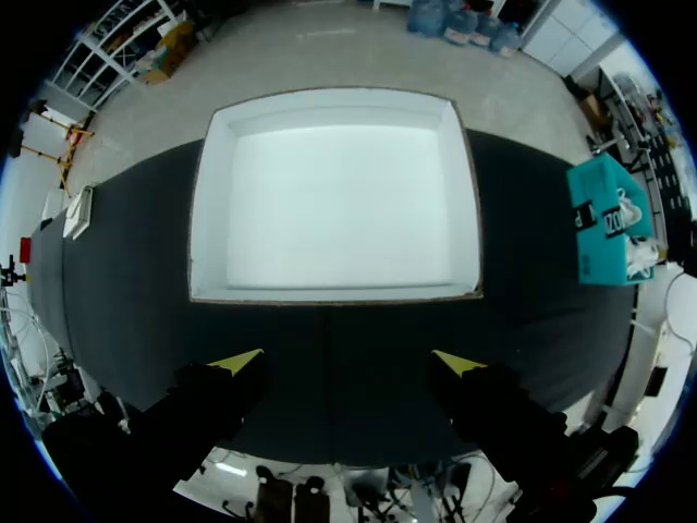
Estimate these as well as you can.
Measured from the camera, the white box @ (206, 197) is 27.6 centimeters away.
From the lens, the spot at pixel (424, 389) is about 35.0 centimeters away.
As for the spot at pixel (493, 109) and the spot at pixel (341, 98), the farther away is the spot at pixel (493, 109).
The camera is separated from the spot at pixel (300, 220) by 34.9 centimeters.
